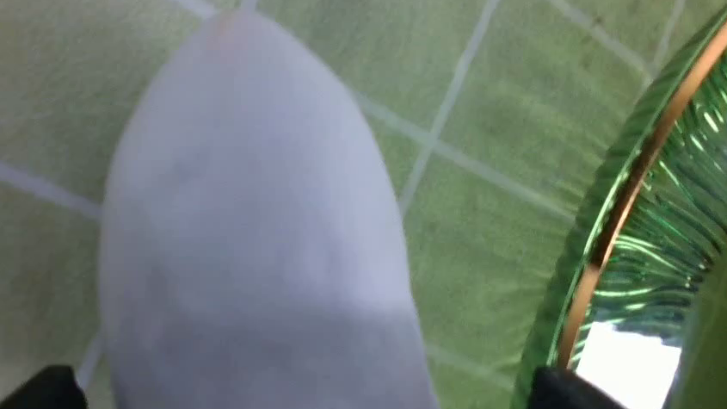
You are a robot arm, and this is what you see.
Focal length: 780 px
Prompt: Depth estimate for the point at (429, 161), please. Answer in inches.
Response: 7.0 inches

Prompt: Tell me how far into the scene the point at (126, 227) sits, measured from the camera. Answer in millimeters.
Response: 110 millimeters

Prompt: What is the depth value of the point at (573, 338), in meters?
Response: 0.153 meters

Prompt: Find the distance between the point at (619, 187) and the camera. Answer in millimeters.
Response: 155 millimeters

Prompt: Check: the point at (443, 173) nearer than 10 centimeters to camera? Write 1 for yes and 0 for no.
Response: 0

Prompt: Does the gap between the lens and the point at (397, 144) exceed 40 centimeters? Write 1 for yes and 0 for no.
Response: 0

